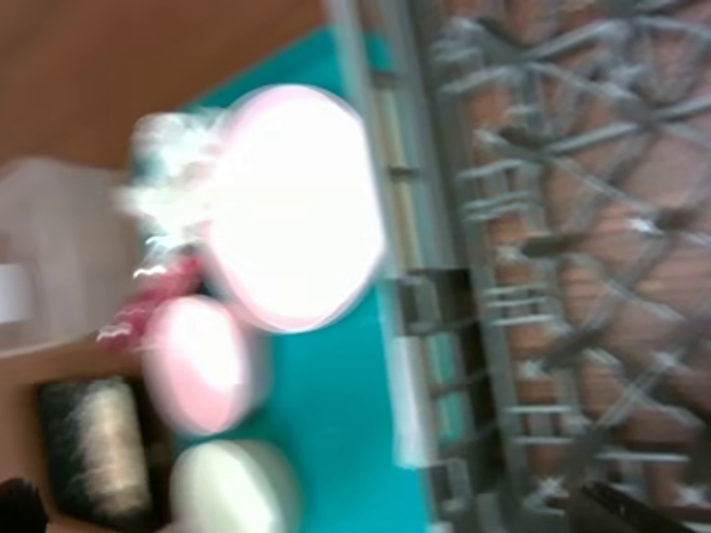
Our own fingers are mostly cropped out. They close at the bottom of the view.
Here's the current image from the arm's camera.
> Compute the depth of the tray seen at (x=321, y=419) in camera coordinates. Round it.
Roughly 45 centimeters.
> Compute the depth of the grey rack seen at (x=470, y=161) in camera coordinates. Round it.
Roughly 32 centimeters.
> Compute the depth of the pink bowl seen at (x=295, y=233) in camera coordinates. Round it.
Roughly 43 centimeters.
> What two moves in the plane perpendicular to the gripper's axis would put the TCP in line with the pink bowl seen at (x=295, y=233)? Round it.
Go 1 centimeter to the left and 6 centimeters down.
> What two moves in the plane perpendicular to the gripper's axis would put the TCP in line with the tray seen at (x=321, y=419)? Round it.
In the gripper's own frame, pointing the fingers straight at the tray seen at (x=321, y=419) calls for a shift of 1 centimeter right and 20 centimeters down.
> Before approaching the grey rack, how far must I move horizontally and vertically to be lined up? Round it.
Right by 9 centimeters, then up by 1 centimeter.
